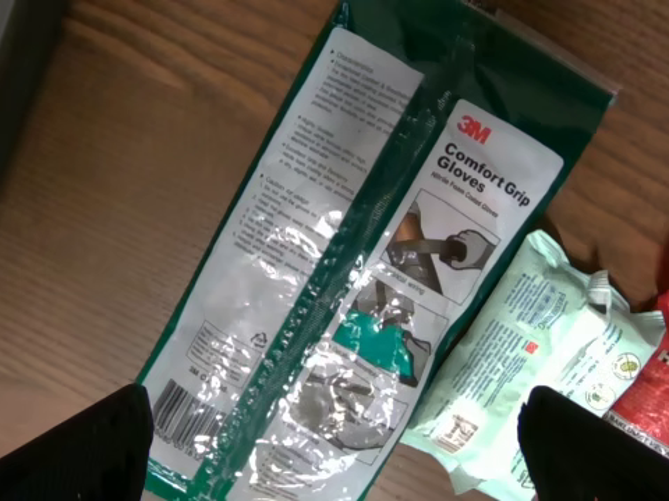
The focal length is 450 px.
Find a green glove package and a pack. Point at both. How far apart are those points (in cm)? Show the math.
Green glove package: pixel (435, 124), depth: about 21.1 cm
Pack: pixel (556, 336), depth: about 21.2 cm
Offset in the image plane: about 11.5 cm
Depth offset = 21.2 - 21.1 = 0.1 cm
Straight-line distance = sqrt(offset in the image plane^2 + depth offset^2) = sqrt(11.5^2 + 0.1^2) = 11.5 cm
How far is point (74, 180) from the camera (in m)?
0.238
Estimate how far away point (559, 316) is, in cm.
21.1
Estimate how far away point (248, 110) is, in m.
0.230
